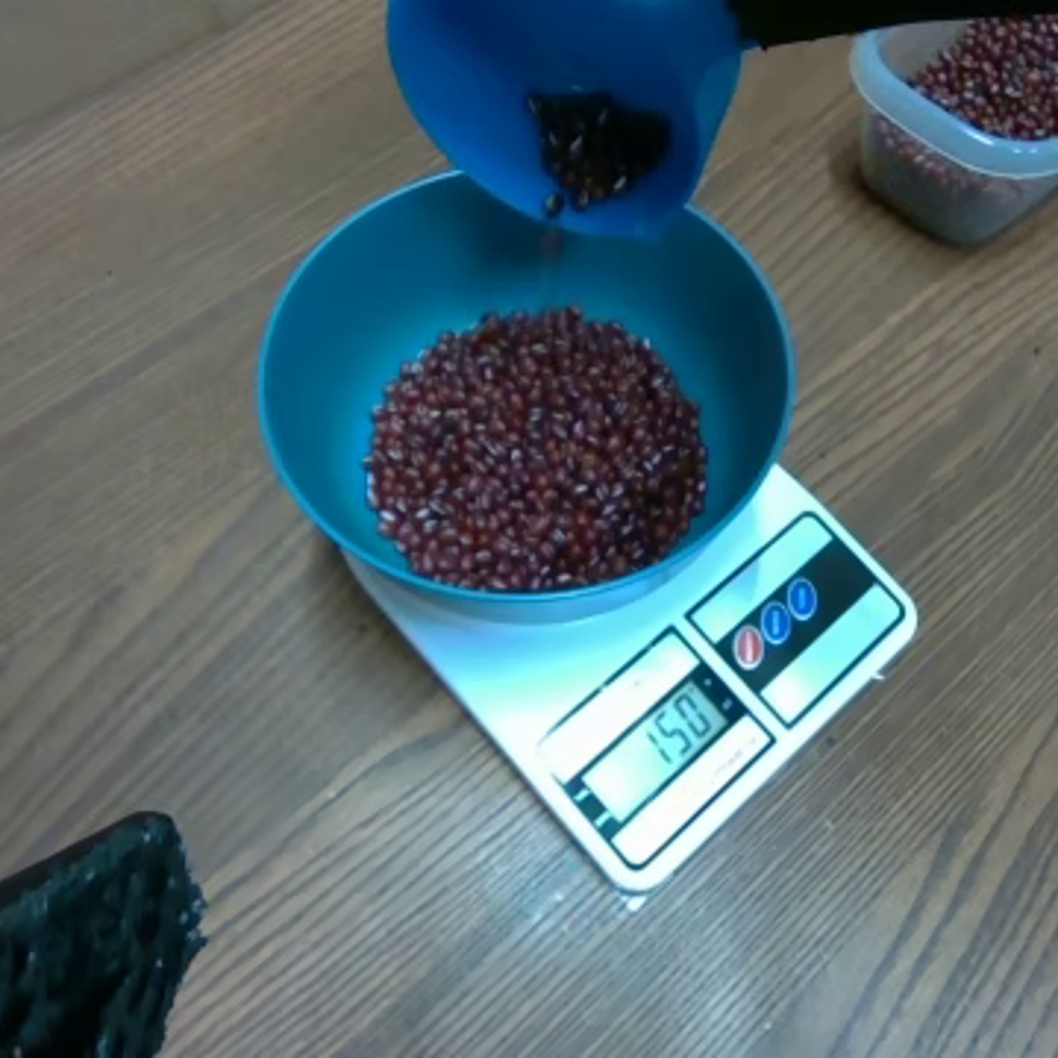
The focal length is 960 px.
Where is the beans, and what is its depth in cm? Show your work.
Position in the image: (536, 445)
Edges: (368, 470), (701, 432)
Size in the image = √((701 − 368)² + (470 − 432)²) = 335 px
Physical size ≈ 12.1 cm
Distance from the camera = focal length × physical size ÷ size in the image = 960 × 12.1 ÷ 335 = 34.7 cm
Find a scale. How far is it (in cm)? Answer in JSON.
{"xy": [830, 639], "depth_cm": 35.6}
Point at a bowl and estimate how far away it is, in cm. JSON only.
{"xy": [318, 324], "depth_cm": 32.0}
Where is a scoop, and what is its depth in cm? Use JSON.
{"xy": [568, 107], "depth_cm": 25.4}
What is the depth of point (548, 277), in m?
0.370
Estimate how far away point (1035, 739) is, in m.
0.360
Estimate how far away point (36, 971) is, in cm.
7.4
